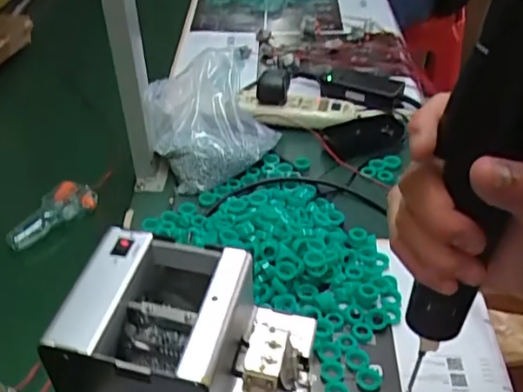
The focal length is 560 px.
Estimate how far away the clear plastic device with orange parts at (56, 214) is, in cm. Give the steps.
Edges: (5, 239), (93, 189)
Actual span ≈ 12.7 cm
Span in the image = sqrt((93 - 5)^2 + (239 - 189)^2) = 101 px
Distance = focal length * actual span / span in the image = 560 * 12.7 / 101 = 70.4 cm
